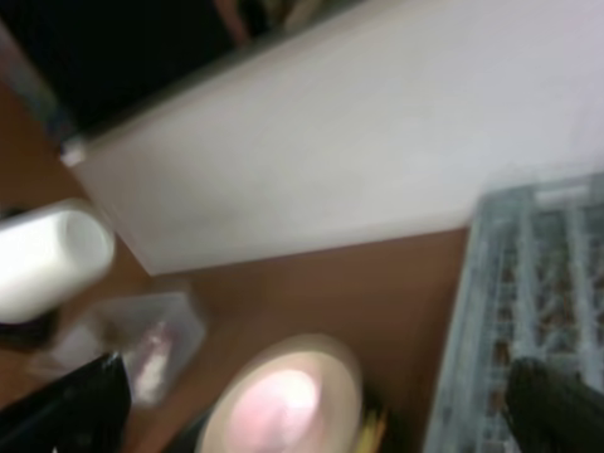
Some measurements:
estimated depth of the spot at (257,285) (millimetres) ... 863
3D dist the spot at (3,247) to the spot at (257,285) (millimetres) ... 547
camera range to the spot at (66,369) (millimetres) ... 841
